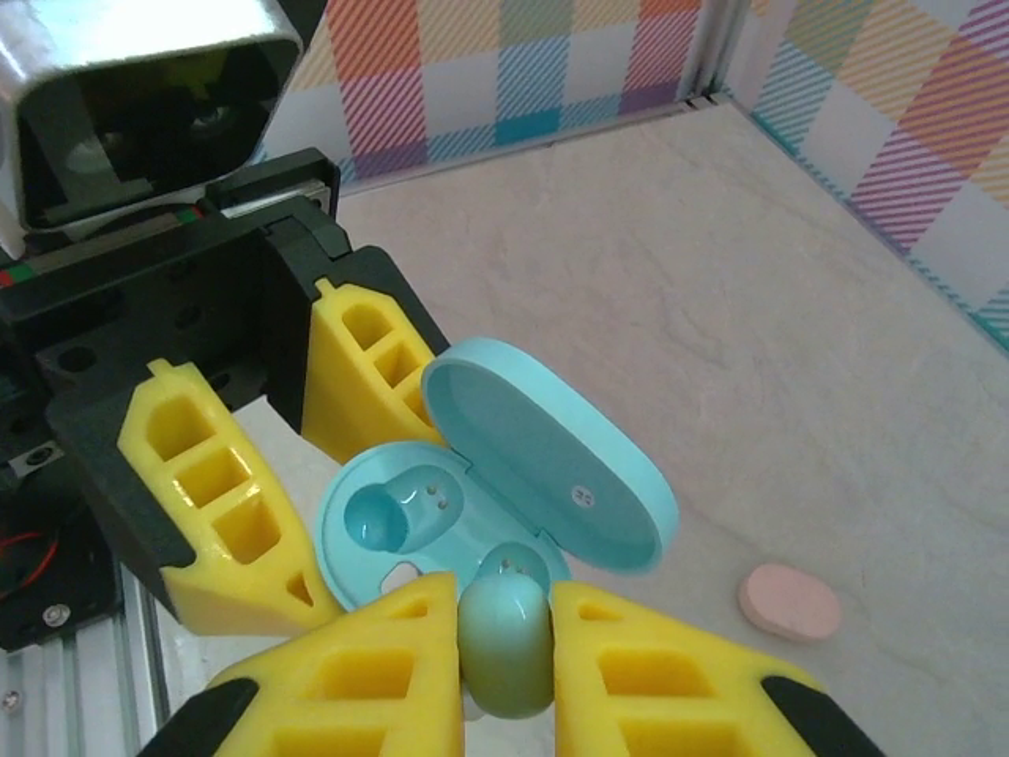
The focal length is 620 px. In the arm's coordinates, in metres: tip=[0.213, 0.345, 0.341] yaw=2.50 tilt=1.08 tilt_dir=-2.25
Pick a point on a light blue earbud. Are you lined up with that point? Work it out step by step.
Light blue earbud: at (505, 645)
Spot straight below the gripper: (507, 614)
Offset right in the picture: about 0.000 m
Offset up in the picture: about -0.006 m
Picture right, in the arm's axes = (cos(yaw), sin(yaw)) = (cos(2.50), sin(2.50)) = (-0.801, 0.598)
Picture up, in the arm's axes = (-sin(yaw), cos(yaw)) = (-0.598, -0.801)
Move = offset right * picture right + offset up * picture up = 0.000 * (-0.801, 0.598) + (-0.006) * (-0.598, -0.801) = (0.004, 0.005) m
New position = tip + move = (0.213, 0.345) + (0.004, 0.005) = (0.217, 0.350) m
Distance to move = sqrt(0.004^2 + 0.005^2) = 0.006 m
Lined up (within 0.02 m)? 0.006 < 0.02, so yes
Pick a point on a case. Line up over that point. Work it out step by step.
Case: at (396, 529)
Spot straight below the gripper: (507, 614)
Offset right in the picture: about -0.020 m
Offset up in the picture: about 0.025 m
Picture right, in the arm's axes = (cos(yaw), sin(yaw)) = (cos(2.50), sin(2.50)) = (-0.801, 0.598)
Picture up, in the arm's axes = (-sin(yaw), cos(yaw)) = (-0.598, -0.801)
Move = offset right * picture right + offset up * picture up = -0.020 * (-0.801, 0.598) + 0.025 * (-0.598, -0.801) = (0.001, -0.032) m
New position = tip + move = (0.213, 0.345) + (0.001, -0.032) = (0.214, 0.313) m
Distance to move = sqrt(0.001^2 + (-0.032)^2) = 0.032 m
Already lined up (within 0.02 m)? 0.032 >= 0.02, so no
